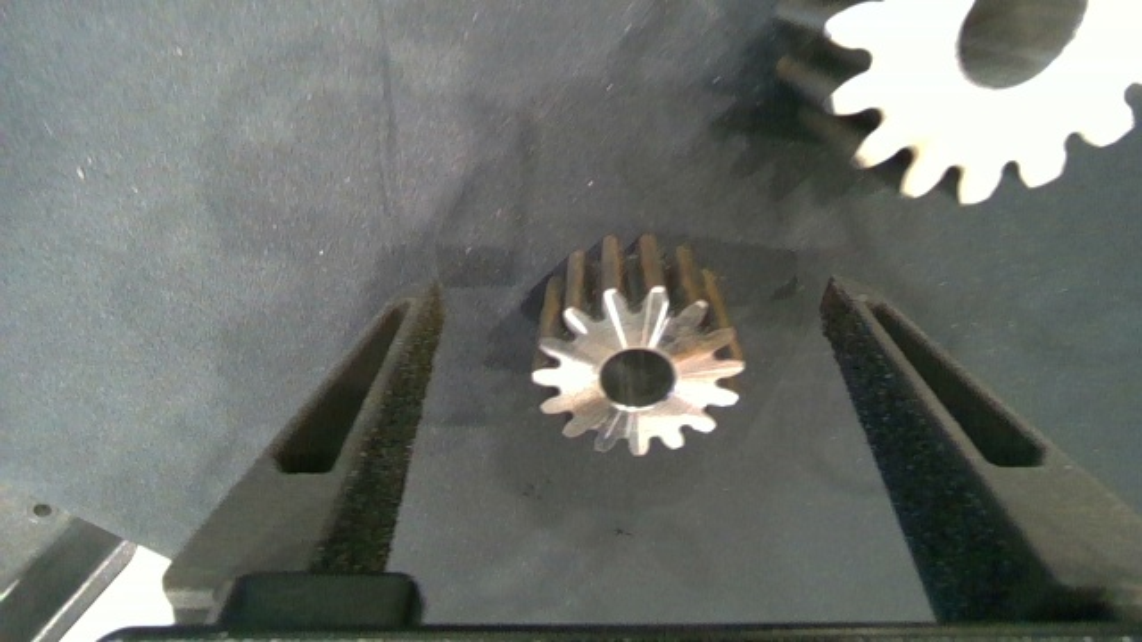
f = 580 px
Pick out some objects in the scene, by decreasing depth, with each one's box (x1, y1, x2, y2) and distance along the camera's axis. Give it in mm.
1. small metal gear: [532, 235, 744, 455], 110 mm
2. large metal gear: [778, 0, 1142, 203], 80 mm

